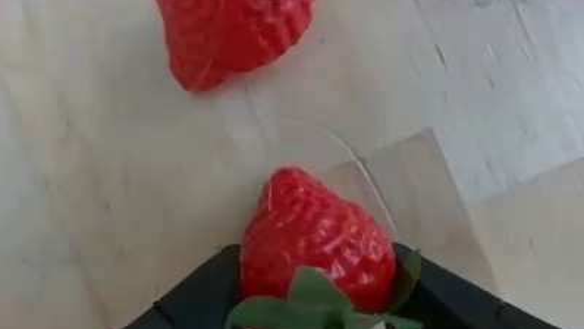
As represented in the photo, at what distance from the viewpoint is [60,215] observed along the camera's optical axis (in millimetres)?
112

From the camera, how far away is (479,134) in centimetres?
11.2

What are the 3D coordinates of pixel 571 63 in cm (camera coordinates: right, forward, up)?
(6.4, 11.2, 2.3)

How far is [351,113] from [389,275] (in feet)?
0.131

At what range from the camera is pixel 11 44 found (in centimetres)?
11.2

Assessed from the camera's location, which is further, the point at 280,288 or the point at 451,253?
the point at 451,253

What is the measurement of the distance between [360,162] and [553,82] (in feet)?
0.157

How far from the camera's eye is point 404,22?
0.112m

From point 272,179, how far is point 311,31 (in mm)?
36

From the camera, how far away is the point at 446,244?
0.366 ft

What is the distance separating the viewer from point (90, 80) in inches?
4.41

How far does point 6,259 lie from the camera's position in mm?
111

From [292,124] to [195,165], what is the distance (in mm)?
24

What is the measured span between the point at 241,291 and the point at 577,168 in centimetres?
8.2

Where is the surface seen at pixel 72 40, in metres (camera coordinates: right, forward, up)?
(-0.052, 0.112, 0.029)

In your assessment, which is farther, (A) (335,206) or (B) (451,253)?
(B) (451,253)

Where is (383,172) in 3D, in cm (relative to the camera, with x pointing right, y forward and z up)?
(2.1, 11.2, -0.2)

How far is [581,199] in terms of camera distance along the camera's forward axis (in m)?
0.112

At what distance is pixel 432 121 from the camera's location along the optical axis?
0.112 m

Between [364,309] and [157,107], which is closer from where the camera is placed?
[364,309]
